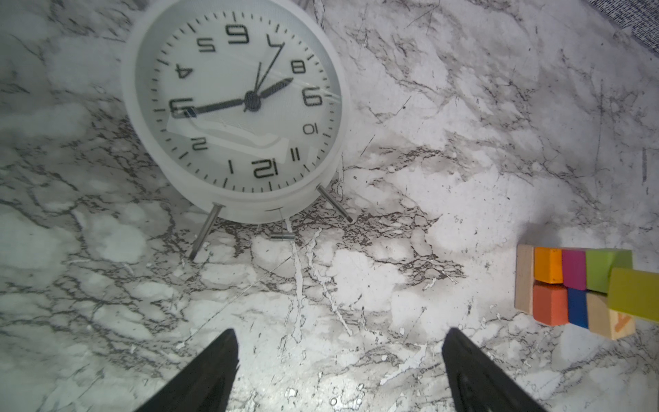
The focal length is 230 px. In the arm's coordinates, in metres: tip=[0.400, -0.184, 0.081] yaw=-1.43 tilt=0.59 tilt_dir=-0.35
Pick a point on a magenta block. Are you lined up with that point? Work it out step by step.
Magenta block: at (573, 256)
Spot straight below the gripper: (304, 292)
Error right in the image ~ 0.223 m
Error up in the image ~ 0.019 m
Image right, in the arm's axes = (cos(yaw), sin(yaw)) = (cos(-1.43), sin(-1.43)) = (0.140, -0.990)
Image up, in the arm's axes = (-sin(yaw), cos(yaw)) = (0.990, 0.140)
Move = error right * image right + error up * image up = 0.223 * (0.140, -0.990) + 0.019 * (0.990, 0.140) = (0.050, -0.218) m
Goal = tip + move = (0.400, -0.184) + (0.050, -0.218) = (0.450, -0.402) m
Length of the move = sqrt(0.050**2 + (-0.218)**2) = 0.224 m
Lined up (within 0.02 m)? 0.224 >= 0.02, so no
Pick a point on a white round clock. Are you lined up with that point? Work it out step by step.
White round clock: at (236, 99)
Spot straight below the gripper: (304, 292)
Error right in the image ~ -0.043 m
Error up in the image ~ 0.104 m
Image right, in the arm's axes = (cos(yaw), sin(yaw)) = (cos(-1.43), sin(-1.43)) = (0.140, -0.990)
Image up, in the arm's axes = (-sin(yaw), cos(yaw)) = (0.990, 0.140)
Move = error right * image right + error up * image up = -0.043 * (0.140, -0.990) + 0.104 * (0.990, 0.140) = (0.097, 0.057) m
Goal = tip + move = (0.400, -0.184) + (0.097, 0.057) = (0.497, -0.127) m
Length of the move = sqrt(0.097**2 + 0.057**2) = 0.113 m
Lined up (within 0.02 m)? 0.113 >= 0.02, so no
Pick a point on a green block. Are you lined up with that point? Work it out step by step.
Green block: at (602, 259)
Spot straight below the gripper: (304, 292)
Error right in the image ~ 0.223 m
Error up in the image ~ 0.019 m
Image right, in the arm's axes = (cos(yaw), sin(yaw)) = (cos(-1.43), sin(-1.43)) = (0.140, -0.990)
Image up, in the arm's axes = (-sin(yaw), cos(yaw)) = (0.990, 0.140)
Move = error right * image right + error up * image up = 0.223 * (0.140, -0.990) + 0.019 * (0.990, 0.140) = (0.050, -0.218) m
Goal = tip + move = (0.400, -0.184) + (0.050, -0.218) = (0.450, -0.402) m
Length of the move = sqrt(0.050**2 + (-0.218)**2) = 0.224 m
Lined up (within 0.02 m)? 0.224 >= 0.02, so no
